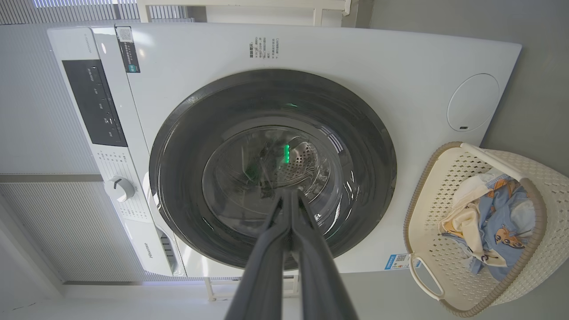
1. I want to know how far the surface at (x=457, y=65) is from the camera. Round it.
The surface at (x=457, y=65) sits about 35 centimeters away.
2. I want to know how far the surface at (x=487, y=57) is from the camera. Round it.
The surface at (x=487, y=57) sits about 35 centimeters away.
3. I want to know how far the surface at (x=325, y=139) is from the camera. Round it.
The surface at (x=325, y=139) sits about 40 centimeters away.
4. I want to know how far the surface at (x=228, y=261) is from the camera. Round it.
The surface at (x=228, y=261) sits about 51 centimeters away.
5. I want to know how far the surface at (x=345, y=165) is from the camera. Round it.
The surface at (x=345, y=165) sits about 42 centimeters away.
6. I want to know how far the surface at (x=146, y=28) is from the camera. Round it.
The surface at (x=146, y=28) sits about 30 centimeters away.
